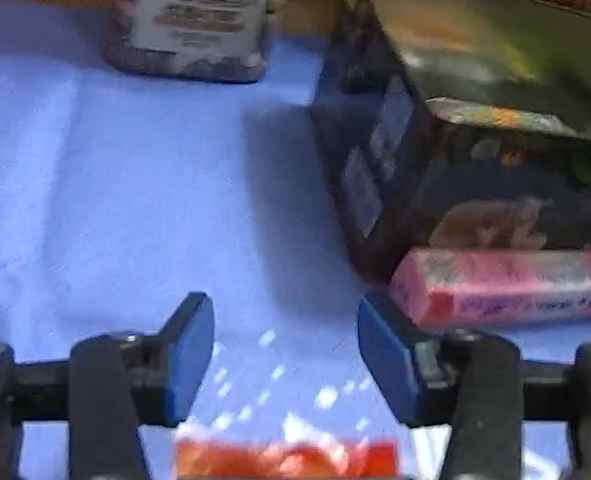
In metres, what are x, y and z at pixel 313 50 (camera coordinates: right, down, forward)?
(0.011, -0.116, 0.368)

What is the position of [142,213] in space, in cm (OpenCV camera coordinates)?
(-6.0, -1.0, 23.7)

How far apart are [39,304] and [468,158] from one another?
152 millimetres

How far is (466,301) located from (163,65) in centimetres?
18.8

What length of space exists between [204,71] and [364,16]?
10.0 cm

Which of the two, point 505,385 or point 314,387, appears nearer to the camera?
point 505,385

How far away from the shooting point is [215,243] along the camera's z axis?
0.779 feet

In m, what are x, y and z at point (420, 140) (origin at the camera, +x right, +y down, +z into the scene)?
(0.041, -0.032, 0.200)

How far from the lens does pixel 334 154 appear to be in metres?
0.27

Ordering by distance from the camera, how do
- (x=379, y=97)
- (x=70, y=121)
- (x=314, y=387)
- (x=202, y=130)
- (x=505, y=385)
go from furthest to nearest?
(x=202, y=130), (x=70, y=121), (x=379, y=97), (x=314, y=387), (x=505, y=385)

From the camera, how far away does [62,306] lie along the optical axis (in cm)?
19.7

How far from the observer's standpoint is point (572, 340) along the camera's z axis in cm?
24.7

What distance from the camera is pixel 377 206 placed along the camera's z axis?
0.23m

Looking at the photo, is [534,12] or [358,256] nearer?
[358,256]

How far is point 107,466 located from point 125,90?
0.25 m

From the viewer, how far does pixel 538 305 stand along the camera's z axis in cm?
23.9

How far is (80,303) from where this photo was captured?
7.91 inches

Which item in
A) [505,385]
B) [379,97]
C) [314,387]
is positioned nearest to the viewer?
[505,385]

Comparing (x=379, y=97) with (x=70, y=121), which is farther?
(x=70, y=121)

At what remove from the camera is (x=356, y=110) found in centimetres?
25.2

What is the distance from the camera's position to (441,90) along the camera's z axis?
203 millimetres

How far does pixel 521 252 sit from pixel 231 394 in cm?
13.2

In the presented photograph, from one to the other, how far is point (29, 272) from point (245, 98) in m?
0.15
